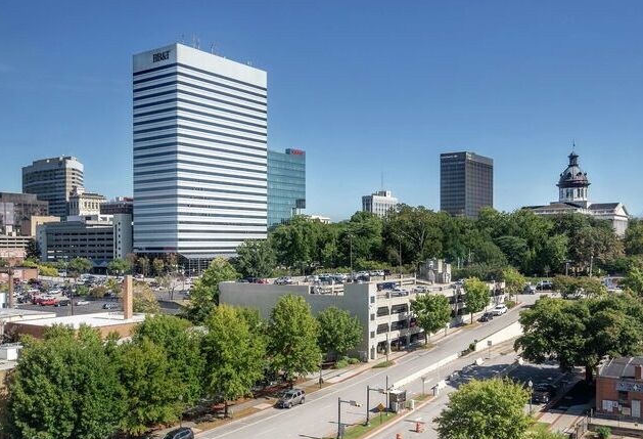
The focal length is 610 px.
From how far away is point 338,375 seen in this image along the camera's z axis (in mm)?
70608

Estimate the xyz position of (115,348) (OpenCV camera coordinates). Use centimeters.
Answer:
(-1605, 1003, 4649)

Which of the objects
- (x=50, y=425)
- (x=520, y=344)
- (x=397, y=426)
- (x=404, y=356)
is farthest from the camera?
(x=404, y=356)

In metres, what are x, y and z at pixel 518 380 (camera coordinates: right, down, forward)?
(20.55, 16.80, 63.99)

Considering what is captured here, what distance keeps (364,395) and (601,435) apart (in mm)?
21964

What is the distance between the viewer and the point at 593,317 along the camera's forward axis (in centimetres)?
6095

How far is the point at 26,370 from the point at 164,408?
10203 millimetres

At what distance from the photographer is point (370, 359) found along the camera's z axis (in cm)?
7790

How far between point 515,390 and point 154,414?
84.8 ft

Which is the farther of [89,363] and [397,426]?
[397,426]

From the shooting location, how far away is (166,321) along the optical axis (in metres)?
51.5

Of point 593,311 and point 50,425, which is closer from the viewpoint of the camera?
point 50,425

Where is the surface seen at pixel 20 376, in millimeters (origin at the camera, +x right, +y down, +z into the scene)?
(-20701, 10789, 40955)

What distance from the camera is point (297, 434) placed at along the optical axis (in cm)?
5014

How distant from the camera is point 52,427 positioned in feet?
128

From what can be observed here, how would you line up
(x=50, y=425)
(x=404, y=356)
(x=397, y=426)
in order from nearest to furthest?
(x=50, y=425) → (x=397, y=426) → (x=404, y=356)

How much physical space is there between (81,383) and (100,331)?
2444 centimetres

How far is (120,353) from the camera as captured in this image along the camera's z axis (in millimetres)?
45570

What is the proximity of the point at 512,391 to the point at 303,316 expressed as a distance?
2733 cm

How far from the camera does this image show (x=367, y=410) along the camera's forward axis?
52002mm

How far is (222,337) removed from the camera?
174ft

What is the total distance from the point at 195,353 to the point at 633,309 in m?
45.1
